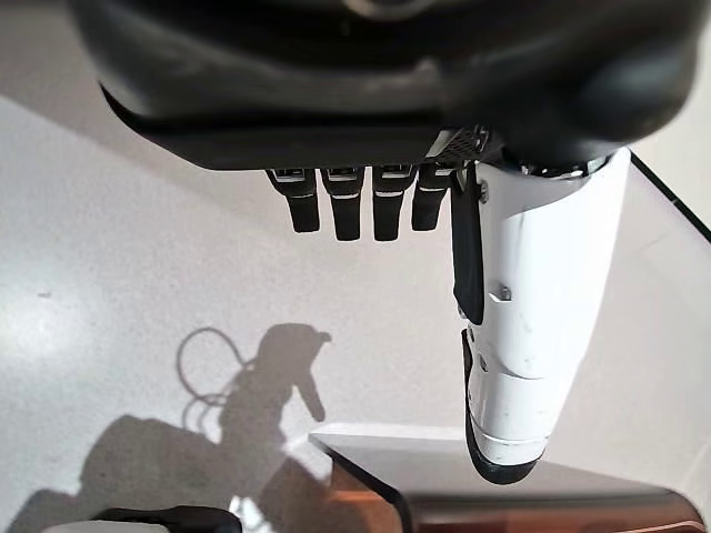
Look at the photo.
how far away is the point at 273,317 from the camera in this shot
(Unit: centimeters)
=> 60.6cm
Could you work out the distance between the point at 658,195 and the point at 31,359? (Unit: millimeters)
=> 1702mm
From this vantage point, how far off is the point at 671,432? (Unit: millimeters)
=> 791mm
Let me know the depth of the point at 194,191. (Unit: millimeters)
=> 661mm
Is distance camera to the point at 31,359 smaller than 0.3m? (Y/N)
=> N
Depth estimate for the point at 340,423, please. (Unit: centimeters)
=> 56.6cm
